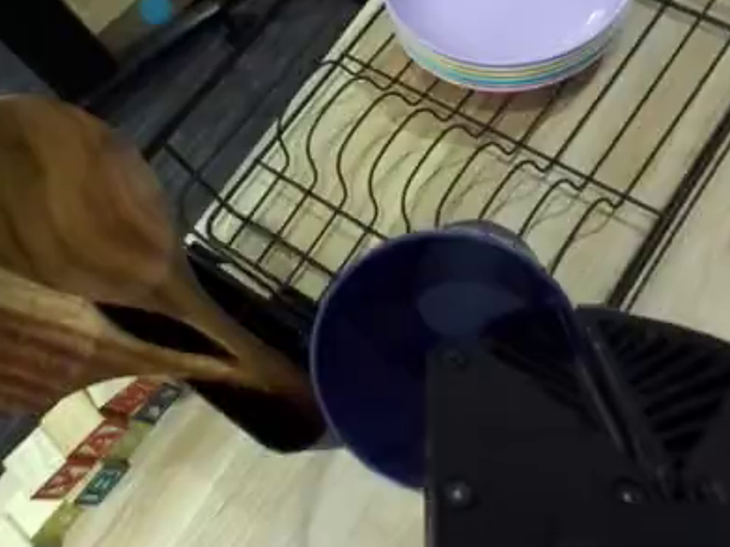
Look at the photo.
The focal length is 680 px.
How far into the scene is the rack located at [643, 163], counting from the camera? Reply in plain English. -> Somewhere near 45.8 centimeters.
distance camera the spot at pixel [68, 163]
Reply in plain English. -> I'd say 28.2 centimeters.
If you stretched a string from the spot at pixel [68, 163] straight to the rack located at [643, 163], how long would it be? Reply in plain English. -> Close to 35.9 centimeters.
What's the camera depth reading for the spot at pixel [230, 99]? Reply in plain English. -> Estimated at 162.3 centimeters.
depth check: the spot at pixel [342, 135] vs the spot at pixel [176, 249], which is farther
Reply in plain English. -> Farther: the spot at pixel [342, 135]
If I'm looking through this camera, how far away is the spot at pixel [62, 292]? Reply in plain English. -> About 29.0 centimeters.
Could you work out the distance between the spot at pixel [564, 124] and the spot at pixel [176, 249]? Reply in plain English. -> Approximately 30.5 centimeters.
If you measured straight from the spot at pixel [342, 135] to the spot at pixel [230, 99] with a ruler, what would you get? Reply in plain English. -> roughly 118.1 centimeters
